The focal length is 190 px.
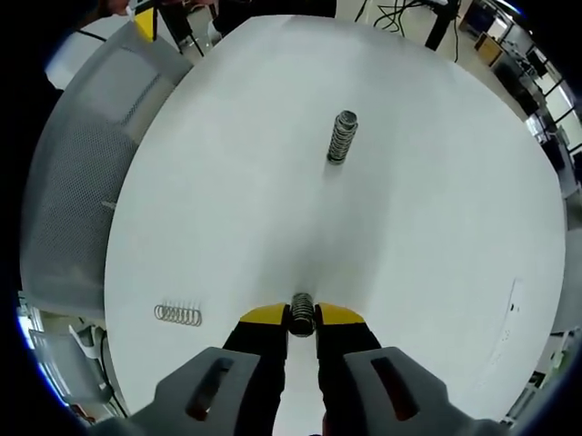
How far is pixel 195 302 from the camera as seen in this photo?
146mm

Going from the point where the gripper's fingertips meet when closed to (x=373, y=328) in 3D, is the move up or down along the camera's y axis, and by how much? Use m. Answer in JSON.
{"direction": "down", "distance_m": 0.030}

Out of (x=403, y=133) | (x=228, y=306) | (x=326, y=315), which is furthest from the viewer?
(x=403, y=133)

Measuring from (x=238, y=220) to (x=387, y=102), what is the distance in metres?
0.208

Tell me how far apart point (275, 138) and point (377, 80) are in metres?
0.162

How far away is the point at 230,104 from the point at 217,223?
0.138 m

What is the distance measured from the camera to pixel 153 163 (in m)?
0.171

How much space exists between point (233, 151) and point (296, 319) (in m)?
0.154

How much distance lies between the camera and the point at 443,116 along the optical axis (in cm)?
17.4

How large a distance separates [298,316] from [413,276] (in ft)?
0.367

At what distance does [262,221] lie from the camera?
0.156 meters

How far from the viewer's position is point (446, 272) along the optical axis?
144 mm

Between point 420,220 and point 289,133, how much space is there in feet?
0.483

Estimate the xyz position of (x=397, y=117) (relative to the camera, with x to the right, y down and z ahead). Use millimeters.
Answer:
(110, -117, 172)

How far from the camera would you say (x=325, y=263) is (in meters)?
0.149

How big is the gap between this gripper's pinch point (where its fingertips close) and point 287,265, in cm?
3.9

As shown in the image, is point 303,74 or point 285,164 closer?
point 285,164

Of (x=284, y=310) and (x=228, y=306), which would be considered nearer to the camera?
(x=284, y=310)

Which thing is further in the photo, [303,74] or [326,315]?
[303,74]

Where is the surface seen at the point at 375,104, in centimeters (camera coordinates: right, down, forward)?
(8.5, -13.3, 17.5)

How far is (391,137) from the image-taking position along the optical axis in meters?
0.167

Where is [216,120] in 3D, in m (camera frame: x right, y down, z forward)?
(-0.090, -0.112, 0.176)

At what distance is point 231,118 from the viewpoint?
176mm

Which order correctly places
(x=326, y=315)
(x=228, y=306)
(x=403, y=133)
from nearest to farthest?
(x=326, y=315)
(x=228, y=306)
(x=403, y=133)

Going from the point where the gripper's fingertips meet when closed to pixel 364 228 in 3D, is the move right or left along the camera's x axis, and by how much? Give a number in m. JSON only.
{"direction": "right", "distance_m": 0.050}

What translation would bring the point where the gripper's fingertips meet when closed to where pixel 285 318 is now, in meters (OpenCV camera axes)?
(-0.011, -0.010, -0.032)

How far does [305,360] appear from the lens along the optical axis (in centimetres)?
13.5
